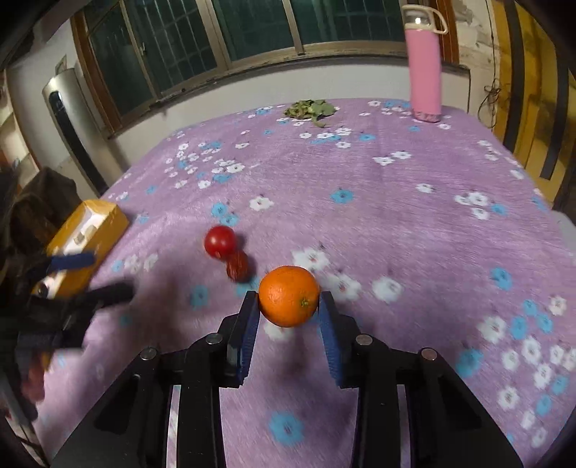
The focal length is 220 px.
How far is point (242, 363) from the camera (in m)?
0.069
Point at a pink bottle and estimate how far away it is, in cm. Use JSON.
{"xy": [428, 111], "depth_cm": 29.8}
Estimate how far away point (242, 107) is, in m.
1.127
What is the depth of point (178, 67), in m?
1.114
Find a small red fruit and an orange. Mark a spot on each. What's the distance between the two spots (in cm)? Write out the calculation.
Small red fruit: pixel (220, 242), depth ≈ 17.7 cm
Orange: pixel (288, 293), depth ≈ 11.0 cm
Offset across the image ≈ 6.1 cm
Depth offset = 17.7 − 11.0 = 6.7 cm
Straight-line distance = √(offset across the image² + depth offset²) = √(6.1² + 6.7²) = 9.1 cm
